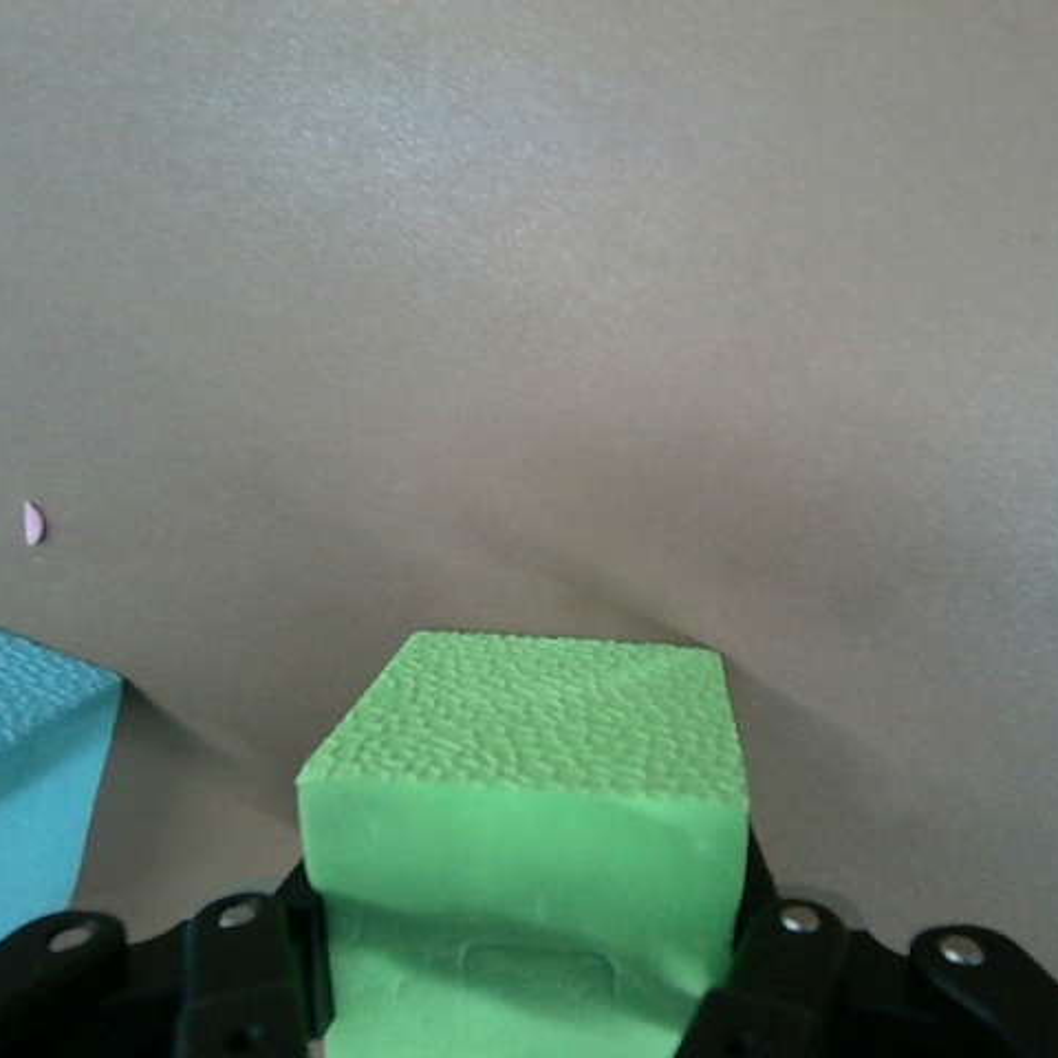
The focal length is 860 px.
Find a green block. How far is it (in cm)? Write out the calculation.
Location: (527, 805)
Opposite edges: (305, 845), (746, 845)
Span in the image = 746 − 305 = 441 px
Actual span ≈ 5.8 cm
Distance = focal length × actual span ÷ span in the image = 860 × 5.8 ÷ 441 = 11.3 cm
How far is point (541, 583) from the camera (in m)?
0.169
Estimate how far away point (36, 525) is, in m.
0.175
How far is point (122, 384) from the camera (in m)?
0.167
